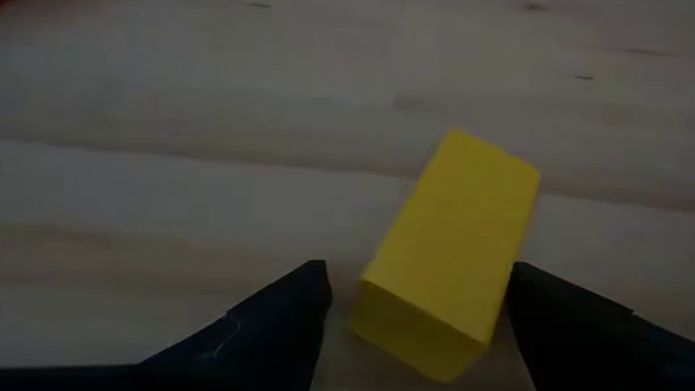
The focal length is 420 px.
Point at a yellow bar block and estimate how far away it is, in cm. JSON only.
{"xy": [434, 279], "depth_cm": 8.7}
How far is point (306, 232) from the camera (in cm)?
11.1
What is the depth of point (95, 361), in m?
0.100
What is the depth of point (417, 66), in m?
0.127
